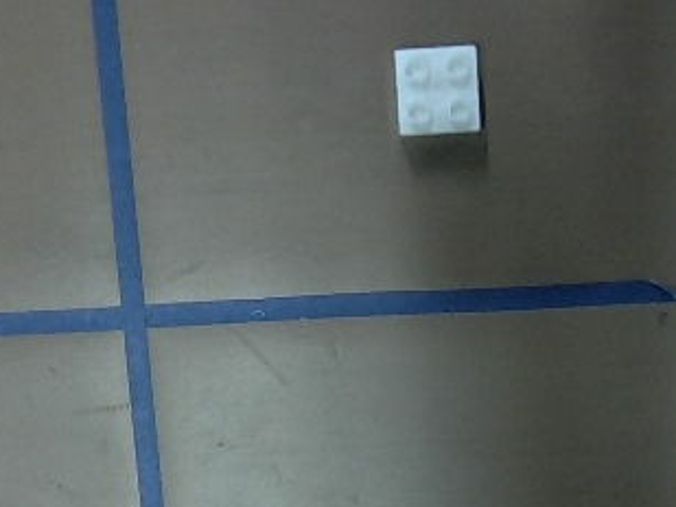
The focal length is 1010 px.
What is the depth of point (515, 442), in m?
0.42
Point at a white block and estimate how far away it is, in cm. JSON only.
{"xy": [438, 77], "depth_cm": 38.0}
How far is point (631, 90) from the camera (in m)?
0.40
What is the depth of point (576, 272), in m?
0.41
